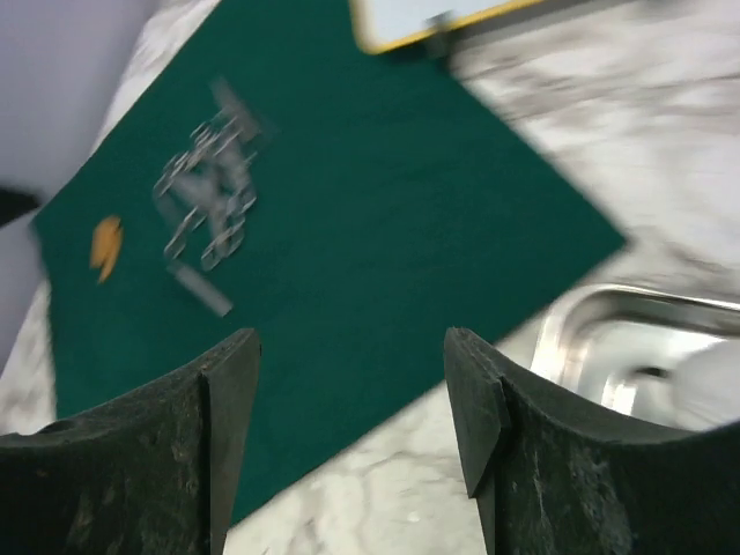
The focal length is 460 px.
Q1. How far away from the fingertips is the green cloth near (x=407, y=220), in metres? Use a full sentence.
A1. Right now, the green cloth near (x=407, y=220) is 0.219 m from the gripper tips.

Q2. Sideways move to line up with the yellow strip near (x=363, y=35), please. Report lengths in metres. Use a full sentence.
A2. With respect to the gripper tips, the lateral displacement of the yellow strip near (x=363, y=35) is 0.005 m to the right.

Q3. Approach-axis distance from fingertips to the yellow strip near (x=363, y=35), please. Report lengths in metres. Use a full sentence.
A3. Projected onto the approach axis, the distance from the fingertips to the yellow strip near (x=363, y=35) comes to 0.338 m.

